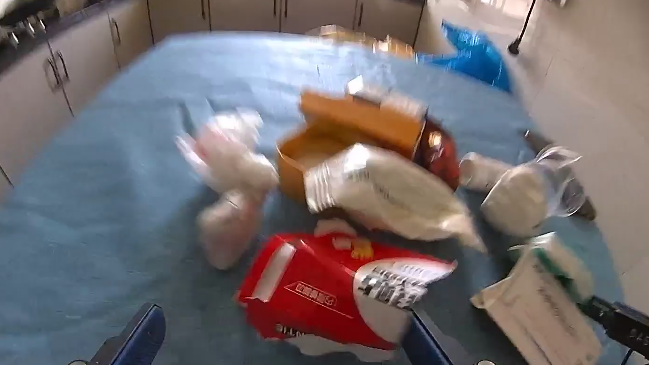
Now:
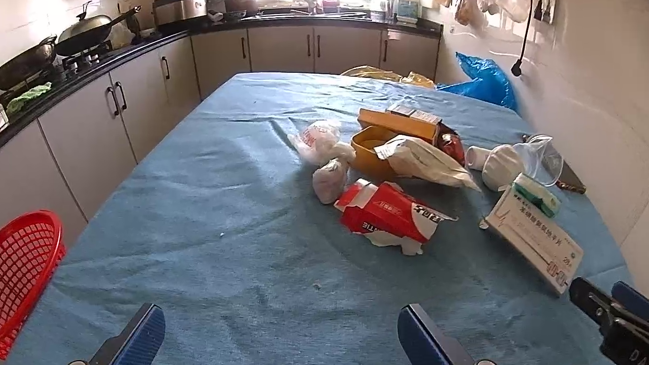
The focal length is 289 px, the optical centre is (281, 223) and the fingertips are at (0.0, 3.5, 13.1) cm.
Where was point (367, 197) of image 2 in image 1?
[276, 277]
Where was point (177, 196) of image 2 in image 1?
[38, 241]
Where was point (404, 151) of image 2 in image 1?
[361, 190]
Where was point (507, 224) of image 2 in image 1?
[515, 315]
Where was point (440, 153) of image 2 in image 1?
[425, 178]
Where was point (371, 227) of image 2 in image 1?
[290, 330]
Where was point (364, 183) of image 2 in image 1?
[279, 245]
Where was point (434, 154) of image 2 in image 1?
[414, 184]
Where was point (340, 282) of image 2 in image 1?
out of view
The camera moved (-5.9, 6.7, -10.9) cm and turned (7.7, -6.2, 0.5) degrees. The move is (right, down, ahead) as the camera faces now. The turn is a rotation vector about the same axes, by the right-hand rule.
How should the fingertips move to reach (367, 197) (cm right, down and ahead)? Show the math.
Same point in image 1: (276, 277)
Lens distortion: small
Corrected for the turn = (276, 277) rotated by (-7.7, 6.2, -0.5) degrees = (308, 319)
Disparity in y = 319 - 197 = 122 px
Pixels from centre = 319 - 223 = 96 px
Depth = (focal length × move down - pixels from centre × move ahead) / disparity = (289 × 6.7 - 96 × (-10.9)) / 122 = (1936.3 - (-1046.4)) / 122 = 2982.7 / 122 = 24.4 cm
Right of the camera ≈ 7.5 cm
Down from the camera ≈ -2.3 cm
Offset = (right, down, depth) - fingertips = (7.5, -2.3, 24.4) - (0.0, 3.5, 13.1) = (7.5, -5.8, 11.3) cm
Between the fingers? no
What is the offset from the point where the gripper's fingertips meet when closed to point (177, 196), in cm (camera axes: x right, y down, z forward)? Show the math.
Same point in image 1: (38, 241)
Lens distortion: too large to triangulate
Estimated depth ≈ 28.9 cm
Right of the camera ≈ -11.0 cm
Down from the camera ≈ -2.9 cm
Offset = (right, down, depth) - fingertips = (-11.0, -2.9, 28.9) - (0.0, 3.5, 13.1) = (-11.0, -6.4, 15.8) cm
Between the fingers? no
